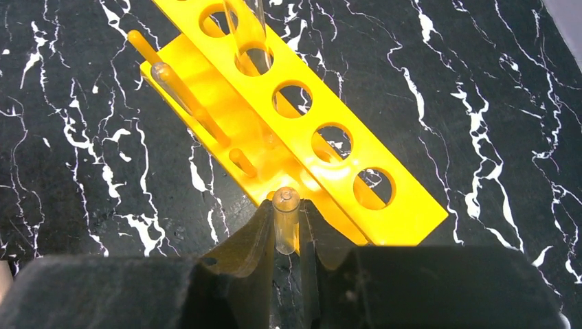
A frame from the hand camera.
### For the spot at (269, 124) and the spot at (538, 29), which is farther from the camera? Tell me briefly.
The spot at (538, 29) is more distant.

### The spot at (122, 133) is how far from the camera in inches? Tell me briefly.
Roughly 9.9 inches from the viewpoint.

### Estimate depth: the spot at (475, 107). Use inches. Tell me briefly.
Roughly 10.0 inches.

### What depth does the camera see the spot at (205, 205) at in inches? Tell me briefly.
About 9.5 inches.

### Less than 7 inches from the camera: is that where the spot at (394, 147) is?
no

